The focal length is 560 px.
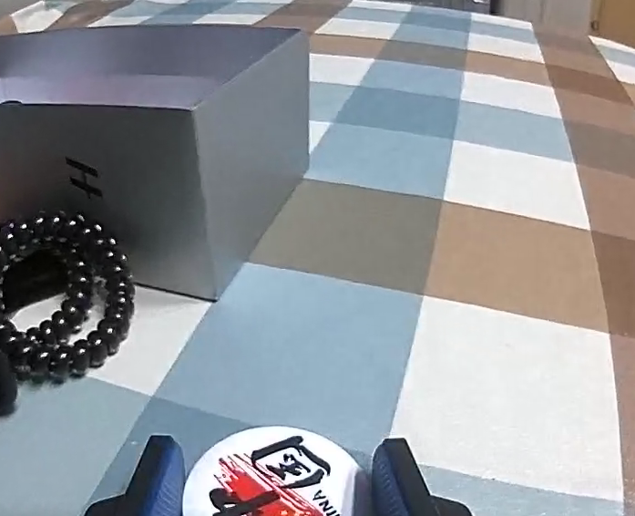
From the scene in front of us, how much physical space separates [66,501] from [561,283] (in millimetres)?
171

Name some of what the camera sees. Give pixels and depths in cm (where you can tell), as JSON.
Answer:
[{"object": "black bead bracelet", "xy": [56, 294]}, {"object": "round white badge", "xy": [277, 510], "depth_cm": 11.2}, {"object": "open grey box", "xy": [102, 149], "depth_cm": 15.4}]

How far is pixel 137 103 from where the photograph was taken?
0.254m

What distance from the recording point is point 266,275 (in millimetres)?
188

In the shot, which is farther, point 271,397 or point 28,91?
point 28,91

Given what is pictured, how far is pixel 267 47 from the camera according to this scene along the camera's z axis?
0.221 meters

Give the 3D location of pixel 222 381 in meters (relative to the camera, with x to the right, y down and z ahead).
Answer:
(-0.026, 0.034, 0.150)

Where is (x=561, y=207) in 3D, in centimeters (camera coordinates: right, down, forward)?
(10.6, -2.3, 22.9)

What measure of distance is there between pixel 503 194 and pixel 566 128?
0.105 meters

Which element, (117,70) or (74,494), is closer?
(74,494)

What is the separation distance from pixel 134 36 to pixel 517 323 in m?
0.200

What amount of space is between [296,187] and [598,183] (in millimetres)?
146

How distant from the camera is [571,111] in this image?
12.72 inches

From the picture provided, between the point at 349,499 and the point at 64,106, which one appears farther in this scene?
the point at 64,106

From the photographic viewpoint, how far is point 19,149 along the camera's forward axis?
163 mm

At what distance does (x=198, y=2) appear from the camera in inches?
23.06

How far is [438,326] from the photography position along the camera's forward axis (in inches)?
6.64

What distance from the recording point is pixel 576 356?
6.21 inches
